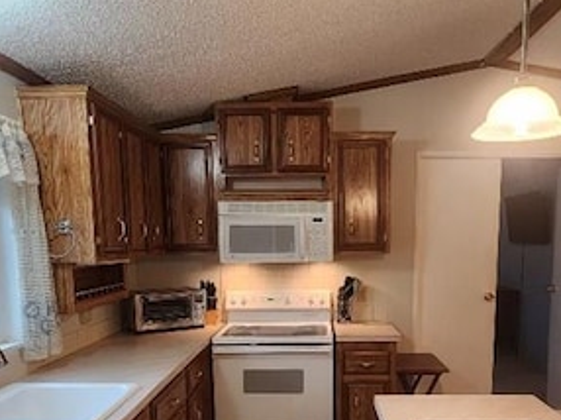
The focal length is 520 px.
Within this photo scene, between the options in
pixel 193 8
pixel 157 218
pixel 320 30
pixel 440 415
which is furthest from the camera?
pixel 157 218

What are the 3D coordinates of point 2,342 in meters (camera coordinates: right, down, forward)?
(-1.18, 0.59, 2.25)

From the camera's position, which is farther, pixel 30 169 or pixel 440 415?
pixel 30 169

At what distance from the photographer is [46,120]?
8.03 feet

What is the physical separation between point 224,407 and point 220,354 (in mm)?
329

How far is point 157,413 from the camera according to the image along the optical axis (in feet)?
7.00

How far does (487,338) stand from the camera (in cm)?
353

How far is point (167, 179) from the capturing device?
11.7ft

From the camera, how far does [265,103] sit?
3353 millimetres

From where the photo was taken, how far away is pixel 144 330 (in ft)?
10.8

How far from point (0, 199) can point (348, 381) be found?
6.64 feet

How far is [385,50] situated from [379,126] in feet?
2.31

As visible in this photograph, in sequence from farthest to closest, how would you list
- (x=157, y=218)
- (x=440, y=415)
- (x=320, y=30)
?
(x=157, y=218), (x=320, y=30), (x=440, y=415)

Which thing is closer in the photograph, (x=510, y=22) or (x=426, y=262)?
(x=510, y=22)

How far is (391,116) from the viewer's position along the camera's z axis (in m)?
3.72

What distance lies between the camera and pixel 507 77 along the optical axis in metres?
3.70

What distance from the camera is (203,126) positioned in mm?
3846

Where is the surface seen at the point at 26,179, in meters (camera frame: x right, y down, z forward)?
(-1.03, -0.10, 2.27)

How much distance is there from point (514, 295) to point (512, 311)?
8.2 inches

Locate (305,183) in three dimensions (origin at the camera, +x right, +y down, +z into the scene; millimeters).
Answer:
(170, -138, 3405)

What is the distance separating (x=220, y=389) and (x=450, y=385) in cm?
168

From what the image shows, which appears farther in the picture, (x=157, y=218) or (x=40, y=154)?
(x=157, y=218)

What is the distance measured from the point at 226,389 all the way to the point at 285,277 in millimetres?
912
